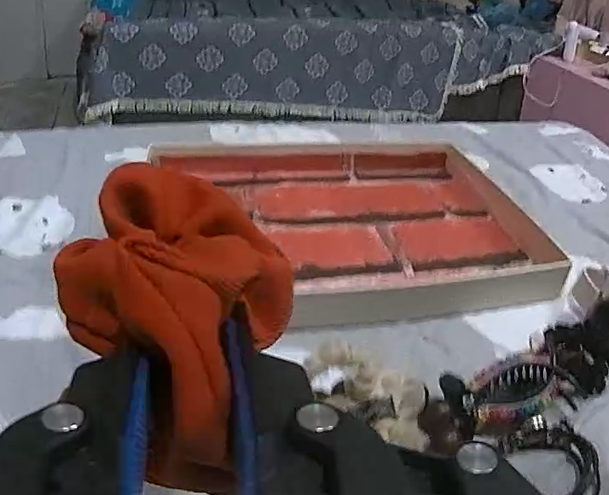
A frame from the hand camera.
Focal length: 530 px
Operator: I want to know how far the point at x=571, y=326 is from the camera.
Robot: I'd estimate 13.1 inches.
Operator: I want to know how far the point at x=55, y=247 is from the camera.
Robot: I'd estimate 15.2 inches.
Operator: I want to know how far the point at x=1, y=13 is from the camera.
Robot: I'd estimate 109.2 inches.
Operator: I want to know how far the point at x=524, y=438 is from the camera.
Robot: I'd estimate 10.4 inches.
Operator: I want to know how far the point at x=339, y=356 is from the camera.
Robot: I'd estimate 10.3 inches.
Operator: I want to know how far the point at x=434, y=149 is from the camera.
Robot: I'd estimate 22.2 inches.
